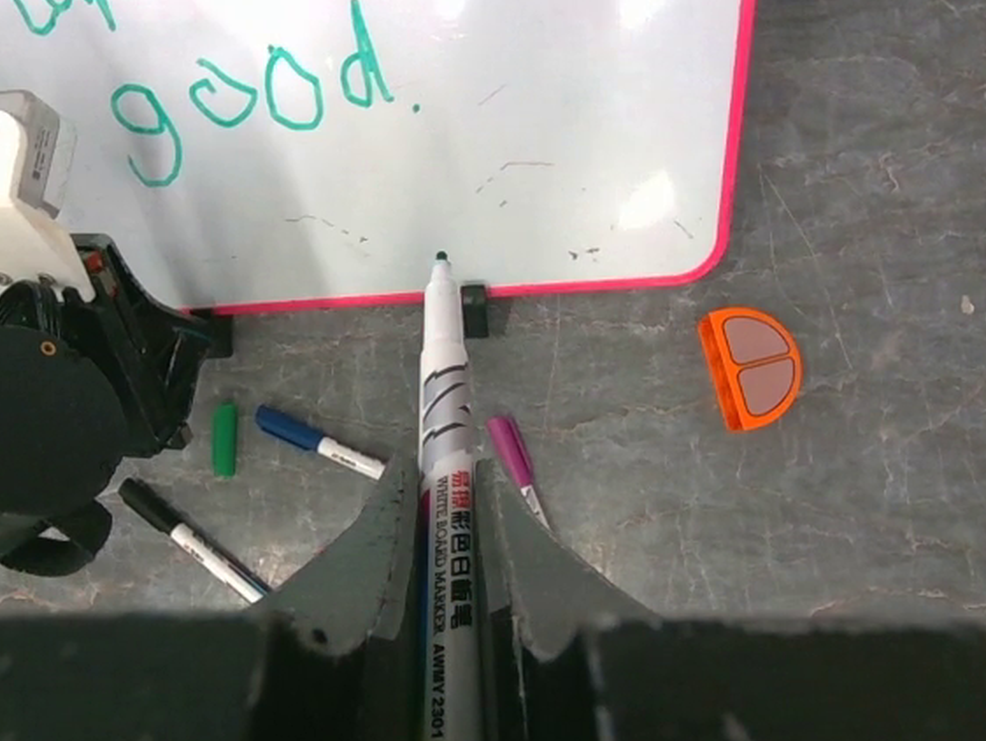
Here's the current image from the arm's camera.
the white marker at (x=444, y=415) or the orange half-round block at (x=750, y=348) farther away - the orange half-round block
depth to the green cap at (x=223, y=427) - 17.3 inches
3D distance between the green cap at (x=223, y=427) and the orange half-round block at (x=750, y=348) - 11.5 inches
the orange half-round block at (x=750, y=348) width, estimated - 1.7 inches
